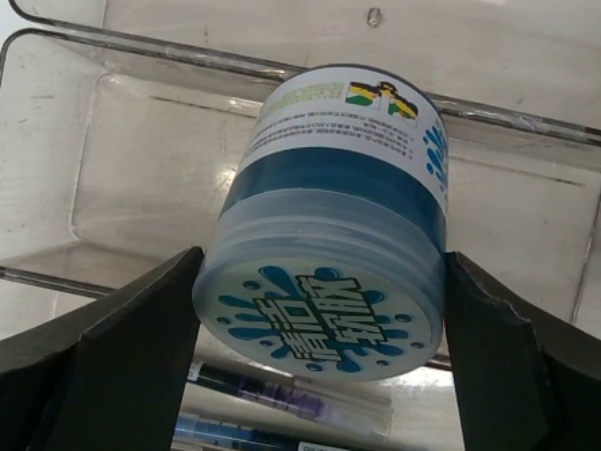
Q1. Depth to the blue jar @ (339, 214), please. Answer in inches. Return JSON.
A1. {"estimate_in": 4.7}

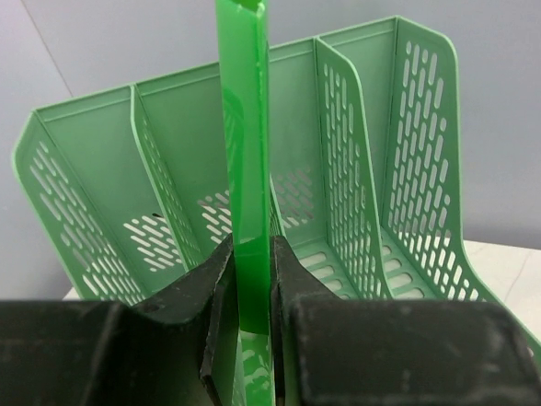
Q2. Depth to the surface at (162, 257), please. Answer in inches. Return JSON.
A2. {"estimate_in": 15.2}

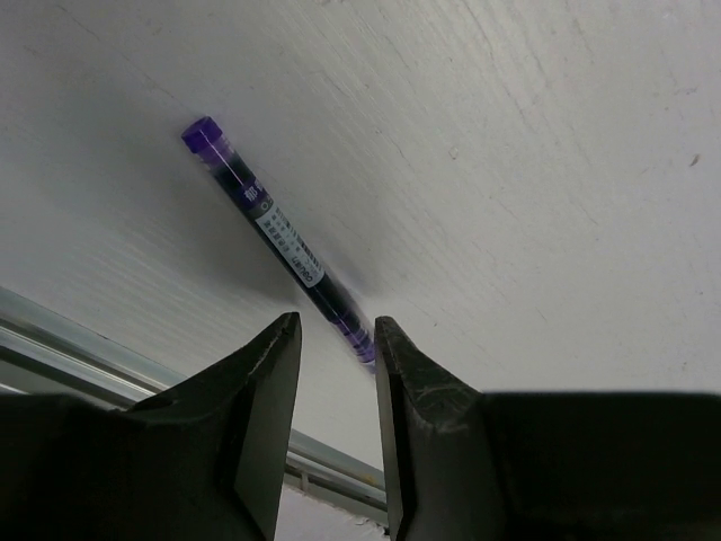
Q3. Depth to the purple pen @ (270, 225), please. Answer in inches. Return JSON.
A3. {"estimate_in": 5.0}

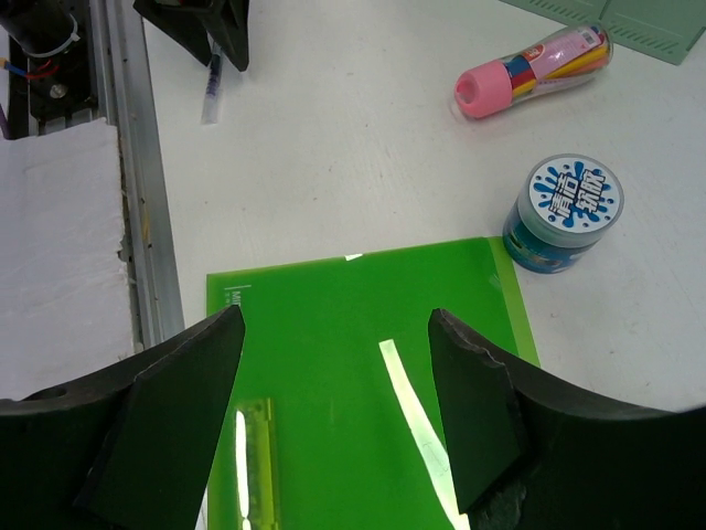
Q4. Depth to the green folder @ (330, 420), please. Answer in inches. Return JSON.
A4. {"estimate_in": 12.4}

